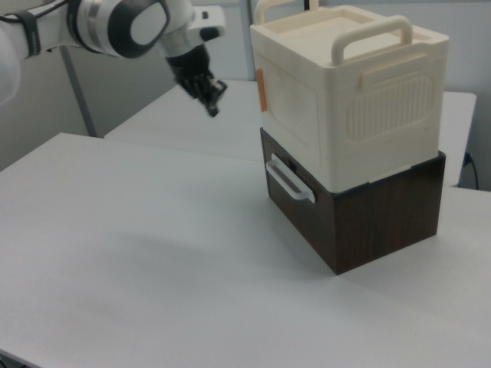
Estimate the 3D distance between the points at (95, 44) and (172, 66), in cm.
15.9
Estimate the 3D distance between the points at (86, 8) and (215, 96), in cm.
27.8
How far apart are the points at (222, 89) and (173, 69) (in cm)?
9.6
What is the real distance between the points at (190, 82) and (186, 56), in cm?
8.4
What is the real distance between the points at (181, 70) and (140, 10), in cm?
17.2
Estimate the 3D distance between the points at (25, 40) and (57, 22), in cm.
6.6
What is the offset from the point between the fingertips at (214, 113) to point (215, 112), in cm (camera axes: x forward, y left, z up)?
-2.0, -0.3, -0.1
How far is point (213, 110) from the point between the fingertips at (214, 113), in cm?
2.1
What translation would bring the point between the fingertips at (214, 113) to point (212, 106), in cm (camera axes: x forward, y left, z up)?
-3.3, 0.2, 0.9
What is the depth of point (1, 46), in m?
0.54
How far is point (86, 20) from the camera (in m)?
0.69
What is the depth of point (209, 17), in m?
0.79
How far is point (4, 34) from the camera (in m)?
0.56
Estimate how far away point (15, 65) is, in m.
0.56
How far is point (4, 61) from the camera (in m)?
0.55
